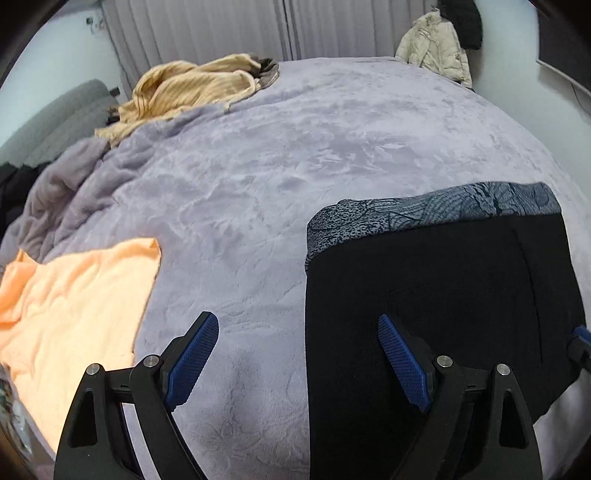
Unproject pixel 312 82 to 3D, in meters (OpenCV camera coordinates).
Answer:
(0.048, -0.544, 0.586)

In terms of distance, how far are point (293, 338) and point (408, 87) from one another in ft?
2.434

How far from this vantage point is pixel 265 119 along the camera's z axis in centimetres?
38.8

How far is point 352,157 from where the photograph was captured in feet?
0.921

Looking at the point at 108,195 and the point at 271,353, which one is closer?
the point at 271,353

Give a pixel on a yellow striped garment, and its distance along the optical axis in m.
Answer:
(188, 89), 0.547 m

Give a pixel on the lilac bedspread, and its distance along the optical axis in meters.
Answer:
(296, 155), 0.302 meters

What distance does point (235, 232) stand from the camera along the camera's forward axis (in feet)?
0.758

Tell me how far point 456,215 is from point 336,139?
23.5cm

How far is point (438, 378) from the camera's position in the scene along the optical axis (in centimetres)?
6.1

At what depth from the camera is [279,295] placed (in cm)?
18.3

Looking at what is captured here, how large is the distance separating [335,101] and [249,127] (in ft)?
0.633

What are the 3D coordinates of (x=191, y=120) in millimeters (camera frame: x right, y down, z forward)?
(-286, -352, 495)

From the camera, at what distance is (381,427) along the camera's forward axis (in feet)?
0.269

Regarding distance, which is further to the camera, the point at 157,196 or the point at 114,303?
the point at 157,196

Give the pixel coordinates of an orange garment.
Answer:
(70, 307)

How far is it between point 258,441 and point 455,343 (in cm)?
13.8

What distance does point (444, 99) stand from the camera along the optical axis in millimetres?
428

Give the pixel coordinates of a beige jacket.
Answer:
(436, 44)

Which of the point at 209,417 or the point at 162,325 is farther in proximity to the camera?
the point at 162,325

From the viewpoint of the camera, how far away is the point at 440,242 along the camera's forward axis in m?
0.127

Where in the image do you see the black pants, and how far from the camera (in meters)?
[436,295], 0.113 meters
